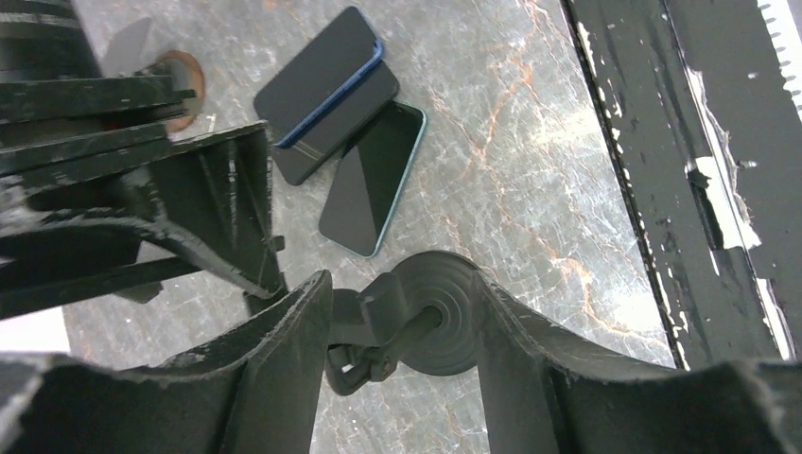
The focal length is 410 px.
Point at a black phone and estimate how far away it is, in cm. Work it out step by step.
Position in the image: (299, 160)
Edges: (280, 171), (396, 78)
Size in pixels = √((396 − 280)² + (171 − 78)²) = 149 px
Real size ≈ 14.7 cm
Distance from the camera = focal length × real size / size in pixels = 410 × 14.7 / 149 = 40.4 cm
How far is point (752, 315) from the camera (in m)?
0.294
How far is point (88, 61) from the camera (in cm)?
13.6
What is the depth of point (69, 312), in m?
0.553
